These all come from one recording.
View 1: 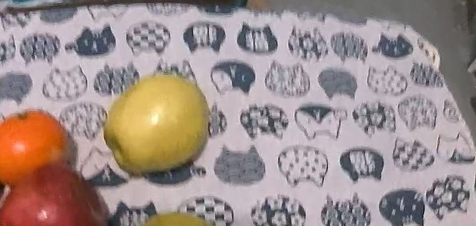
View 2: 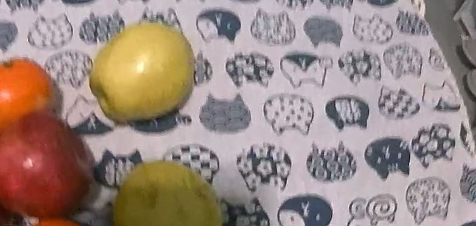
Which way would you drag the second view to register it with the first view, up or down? down
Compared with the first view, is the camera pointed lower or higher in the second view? lower
